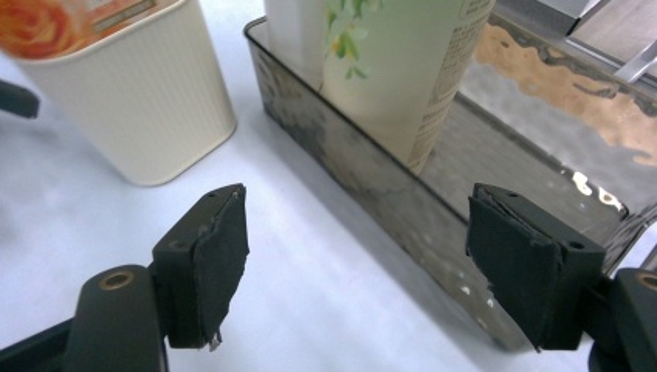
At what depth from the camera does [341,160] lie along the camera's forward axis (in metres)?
0.221

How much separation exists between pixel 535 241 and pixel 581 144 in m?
0.225

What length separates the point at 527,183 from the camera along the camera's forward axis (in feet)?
0.832

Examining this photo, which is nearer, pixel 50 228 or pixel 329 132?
pixel 329 132

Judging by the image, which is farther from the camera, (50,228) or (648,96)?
(50,228)

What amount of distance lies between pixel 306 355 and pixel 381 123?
13.8 centimetres

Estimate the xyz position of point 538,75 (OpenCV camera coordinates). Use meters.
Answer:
(0.152, -0.080, 0.241)

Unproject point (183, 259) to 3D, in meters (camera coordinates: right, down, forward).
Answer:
(-0.028, 0.015, 0.066)

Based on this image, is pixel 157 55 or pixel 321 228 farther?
pixel 321 228

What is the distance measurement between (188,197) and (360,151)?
0.136 m

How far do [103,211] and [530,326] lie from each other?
10.49 inches

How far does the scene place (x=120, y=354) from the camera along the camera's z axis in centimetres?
4.8

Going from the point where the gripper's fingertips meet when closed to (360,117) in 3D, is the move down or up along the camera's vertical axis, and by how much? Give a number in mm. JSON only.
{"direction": "up", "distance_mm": 44}

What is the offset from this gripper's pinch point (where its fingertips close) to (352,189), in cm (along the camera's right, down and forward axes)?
(0.8, -0.3, 12.4)

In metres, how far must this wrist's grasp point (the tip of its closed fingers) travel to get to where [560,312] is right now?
0.062

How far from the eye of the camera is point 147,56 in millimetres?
184

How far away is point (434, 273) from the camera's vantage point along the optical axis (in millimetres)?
208

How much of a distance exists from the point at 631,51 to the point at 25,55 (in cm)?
179.0

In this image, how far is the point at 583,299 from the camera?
2.64 inches

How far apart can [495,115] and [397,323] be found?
0.195 m

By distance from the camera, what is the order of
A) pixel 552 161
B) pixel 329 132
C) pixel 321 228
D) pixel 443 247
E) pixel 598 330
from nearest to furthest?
pixel 598 330 < pixel 443 247 < pixel 329 132 < pixel 321 228 < pixel 552 161

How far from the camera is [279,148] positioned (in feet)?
0.888

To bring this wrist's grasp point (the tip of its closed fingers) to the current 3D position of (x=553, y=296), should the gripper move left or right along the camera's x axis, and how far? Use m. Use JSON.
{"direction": "right", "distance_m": 0.037}

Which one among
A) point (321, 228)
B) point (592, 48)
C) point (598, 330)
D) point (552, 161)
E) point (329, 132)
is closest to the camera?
point (598, 330)

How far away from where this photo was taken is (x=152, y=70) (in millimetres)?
191

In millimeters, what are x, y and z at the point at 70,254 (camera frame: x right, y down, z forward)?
(-173, 47, 225)

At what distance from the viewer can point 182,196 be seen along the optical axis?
0.813ft
